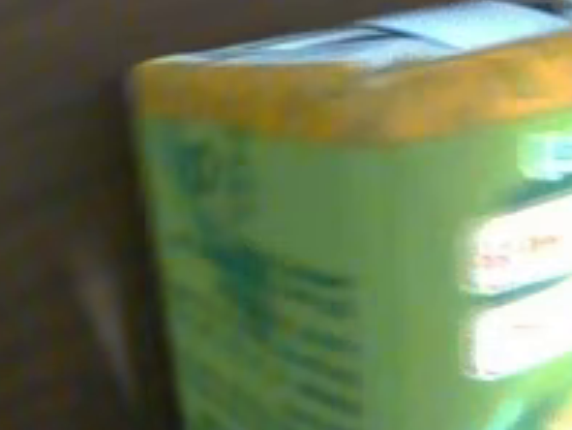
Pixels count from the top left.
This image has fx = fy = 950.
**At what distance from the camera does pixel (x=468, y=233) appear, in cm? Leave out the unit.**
7.3

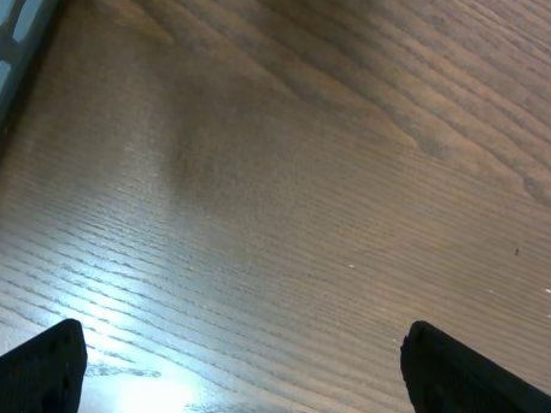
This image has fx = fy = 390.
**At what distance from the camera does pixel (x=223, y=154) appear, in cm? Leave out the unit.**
22.7

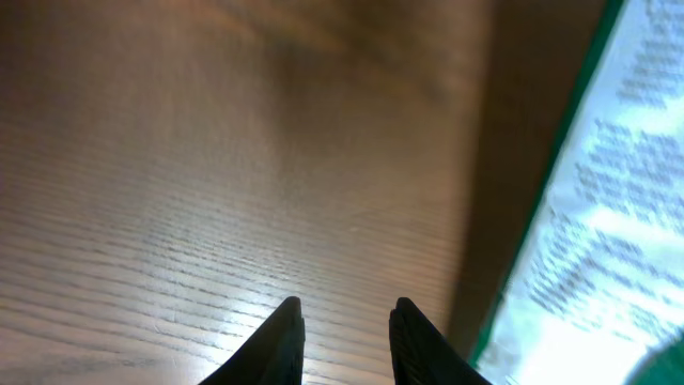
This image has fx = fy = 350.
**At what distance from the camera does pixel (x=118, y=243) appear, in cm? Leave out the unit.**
18.1

